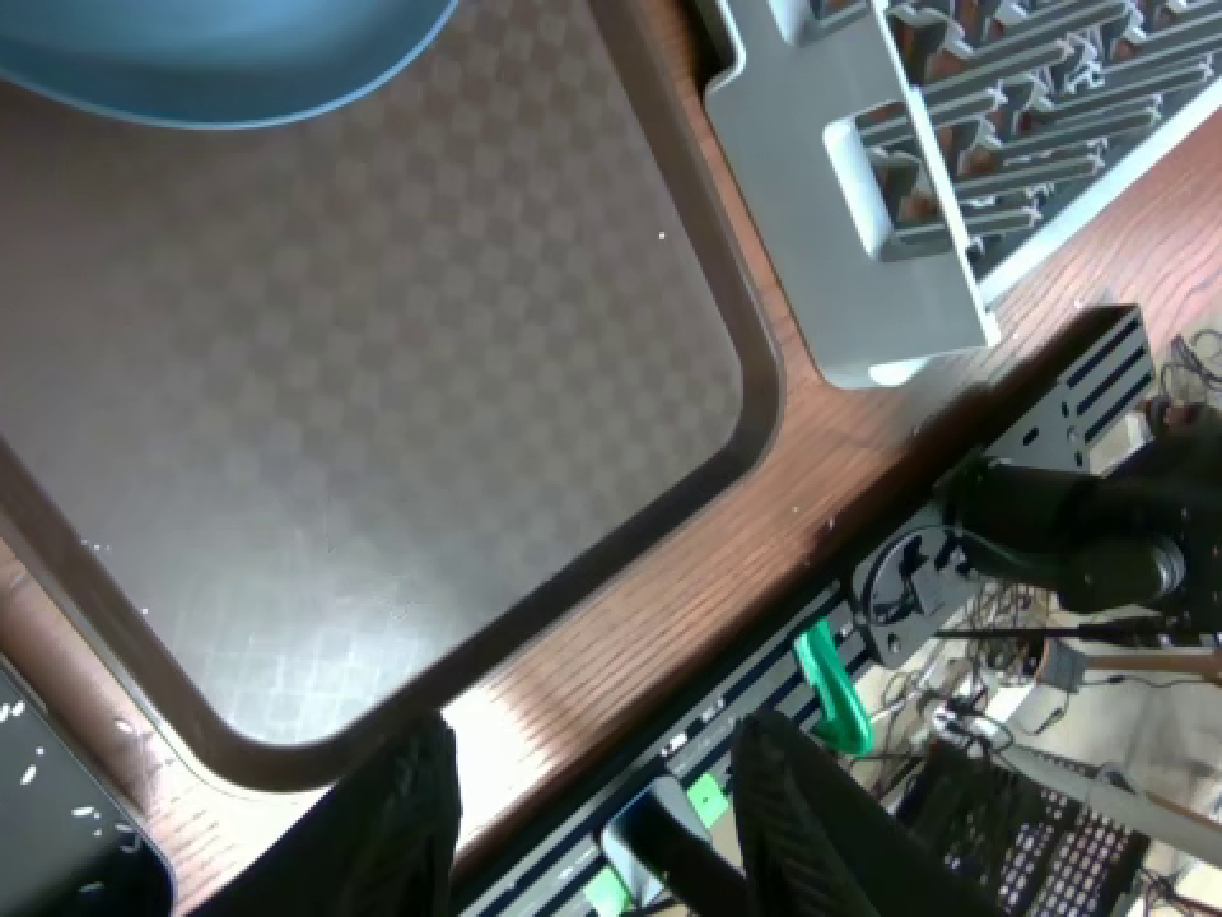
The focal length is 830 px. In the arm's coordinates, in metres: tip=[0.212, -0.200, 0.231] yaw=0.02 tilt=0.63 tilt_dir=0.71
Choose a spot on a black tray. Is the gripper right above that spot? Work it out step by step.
Black tray: at (334, 368)
Going straight down, the gripper lands at: (264, 507)
Error right in the picture ≈ 0.026 m
Error up in the picture ≈ 0.051 m
Picture right, in the arm's axes = (cos(yaw), sin(yaw)) = (cos(0.02), sin(0.02)) = (1.000, 0.020)
Picture up, in the arm's axes = (-sin(yaw), cos(yaw)) = (-0.020, 1.000)
Move = error right · picture right + error up · picture up = 0.026 · (1.000, 0.020) + 0.051 · (-0.020, 1.000) = (0.025, 0.052) m
New position = tip + move = (0.212, -0.200) + (0.025, 0.052) = (0.237, -0.148) m
Distance to move = √(0.025² + 0.052²) = 0.058 m
Lined up (within 0.02 m)? 0.058 ≥ 0.02, so no
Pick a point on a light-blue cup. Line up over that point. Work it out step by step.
Light-blue cup: at (210, 64)
Going straight down, the gripper lands at: (264, 507)
Error right in the picture ≈ -0.016 m
Error up in the picture ≈ 0.152 m
Picture right, in the arm's axes = (cos(yaw), sin(yaw)) = (cos(0.02), sin(0.02)) = (1.000, 0.020)
Picture up, in the arm's axes = (-sin(yaw), cos(yaw)) = (-0.020, 1.000)
Move = error right · picture right + error up · picture up = -0.016 · (1.000, 0.020) + 0.152 · (-0.020, 1.000) = (-0.019, 0.152) m
New position = tip + move = (0.212, -0.200) + (-0.019, 0.152) = (0.193, -0.048) m
Distance to move = √((-0.019)² + 0.152²) = 0.153 m
Lined up before the move (within 0.02 m)? 0.153 ≥ 0.02, so no
